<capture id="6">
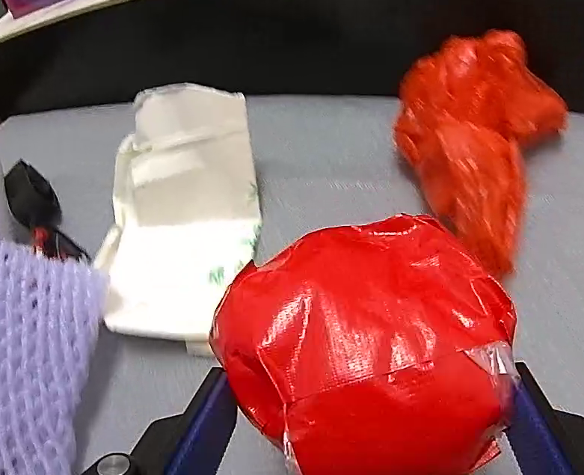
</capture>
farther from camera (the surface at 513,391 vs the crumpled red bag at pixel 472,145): The crumpled red bag at pixel 472,145
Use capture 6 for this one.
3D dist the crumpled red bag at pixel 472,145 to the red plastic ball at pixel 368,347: 0.117 m
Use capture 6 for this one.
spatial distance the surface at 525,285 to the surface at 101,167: 0.290 m
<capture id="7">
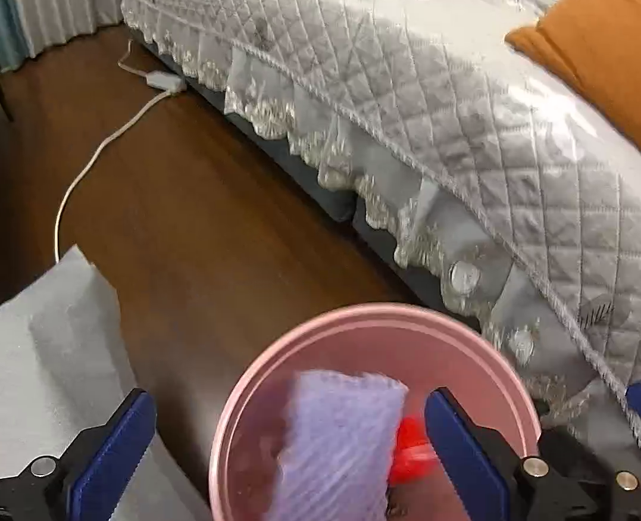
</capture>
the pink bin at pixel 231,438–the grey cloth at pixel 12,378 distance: 0.160 m
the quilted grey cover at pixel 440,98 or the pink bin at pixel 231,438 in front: The pink bin
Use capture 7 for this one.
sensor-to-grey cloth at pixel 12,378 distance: 0.172 m
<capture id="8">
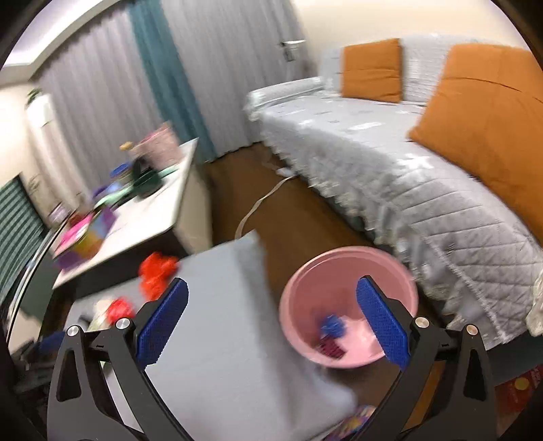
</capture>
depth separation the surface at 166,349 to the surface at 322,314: 0.206 m
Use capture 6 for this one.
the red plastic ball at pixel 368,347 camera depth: 0.096 m
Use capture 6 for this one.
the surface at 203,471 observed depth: 0.087 m
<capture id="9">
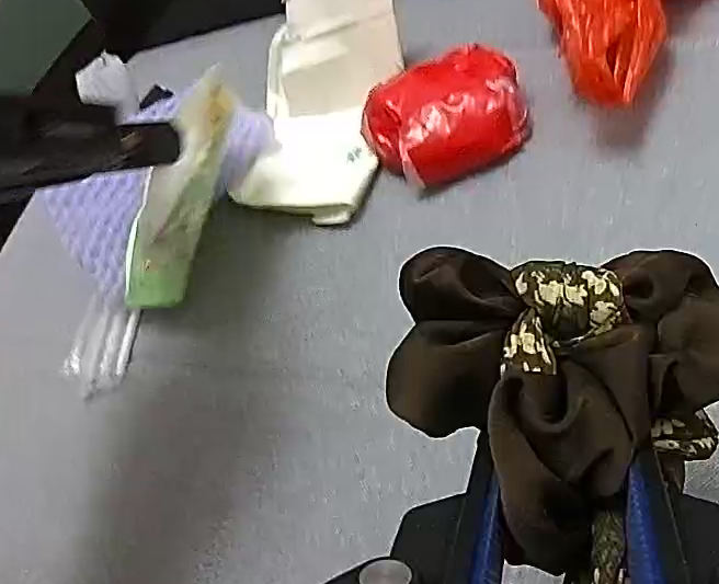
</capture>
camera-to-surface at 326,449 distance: 0.255 m
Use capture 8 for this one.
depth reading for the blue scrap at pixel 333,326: 0.507 m
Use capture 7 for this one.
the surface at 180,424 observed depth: 0.452 m
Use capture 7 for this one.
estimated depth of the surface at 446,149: 0.348 m
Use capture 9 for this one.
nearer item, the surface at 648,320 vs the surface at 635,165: The surface at 648,320
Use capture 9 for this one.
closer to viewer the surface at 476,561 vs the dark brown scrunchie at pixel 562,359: The surface at 476,561
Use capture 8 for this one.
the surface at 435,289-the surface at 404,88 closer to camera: The surface at 435,289
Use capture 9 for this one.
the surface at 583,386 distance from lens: 0.100 m
